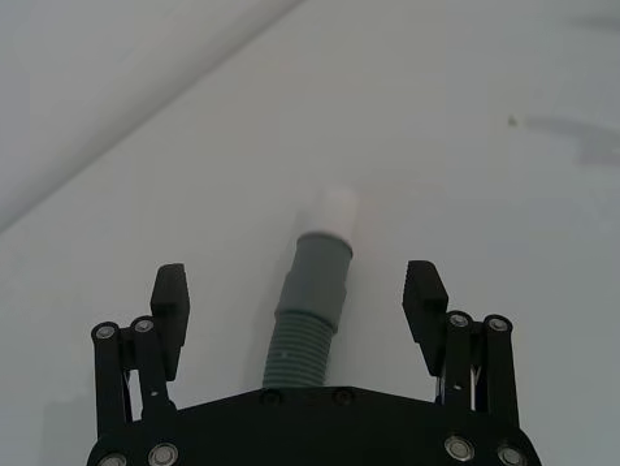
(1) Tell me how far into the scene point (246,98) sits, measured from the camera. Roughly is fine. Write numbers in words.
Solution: Thirty centimetres.
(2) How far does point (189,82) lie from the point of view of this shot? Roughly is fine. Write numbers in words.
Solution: Thirty-one centimetres.
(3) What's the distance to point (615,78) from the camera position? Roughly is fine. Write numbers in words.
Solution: Twenty-nine centimetres.
